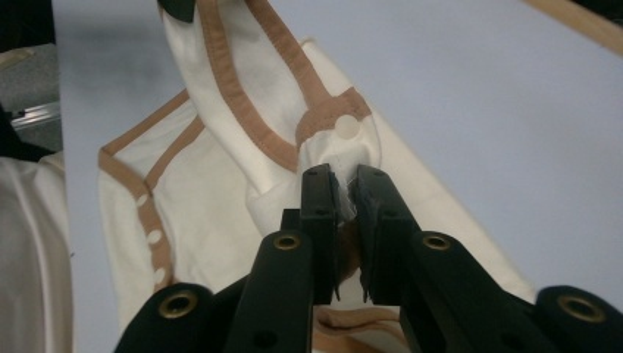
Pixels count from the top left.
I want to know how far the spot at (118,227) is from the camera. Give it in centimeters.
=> 20.3
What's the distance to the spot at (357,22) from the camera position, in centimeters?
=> 34.5
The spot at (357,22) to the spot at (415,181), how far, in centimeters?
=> 20.9
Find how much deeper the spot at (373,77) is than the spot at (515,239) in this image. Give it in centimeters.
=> 9.0
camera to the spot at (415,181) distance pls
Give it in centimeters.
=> 22.6
